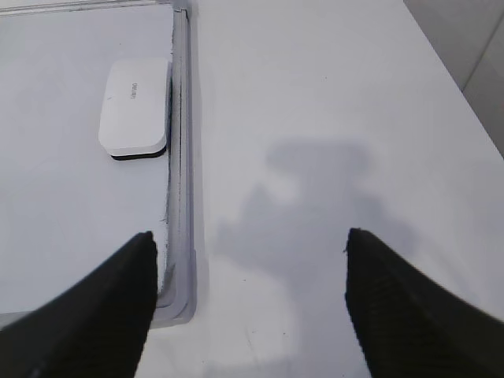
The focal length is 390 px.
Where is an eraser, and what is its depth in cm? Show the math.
Pixel: (135, 109)
Edge pixels: (103, 106), (169, 109)
Size in pixels = √((169 − 103)² + (109 − 106)²) = 66 px
True size ≈ 6.4 cm
Depth = focal length × true size / size in pixels = 390 × 6.4 / 66 = 37.8 cm
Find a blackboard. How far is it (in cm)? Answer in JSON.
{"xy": [179, 303], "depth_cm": 28.9}
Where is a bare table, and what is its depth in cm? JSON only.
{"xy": [331, 119], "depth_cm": 42.1}
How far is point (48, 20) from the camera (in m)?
0.539
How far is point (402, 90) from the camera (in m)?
0.443
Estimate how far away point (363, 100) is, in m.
0.436
